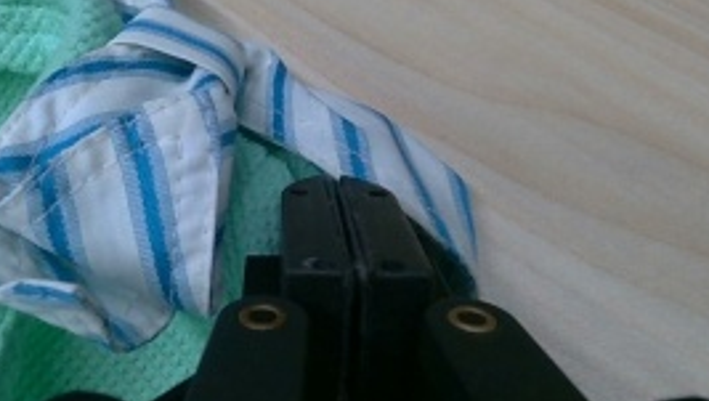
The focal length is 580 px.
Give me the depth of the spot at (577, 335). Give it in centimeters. Looks like 12.1 cm.
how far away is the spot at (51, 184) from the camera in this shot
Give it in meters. Approximately 0.104 m.
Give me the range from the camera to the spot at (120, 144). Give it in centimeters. The camera is 11.1 cm from the spot at (120, 144).
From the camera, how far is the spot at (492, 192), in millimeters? The spot at (492, 192) sits about 133 mm away.
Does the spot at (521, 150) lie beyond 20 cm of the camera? no
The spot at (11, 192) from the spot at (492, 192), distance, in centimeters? It's about 9.9 cm.
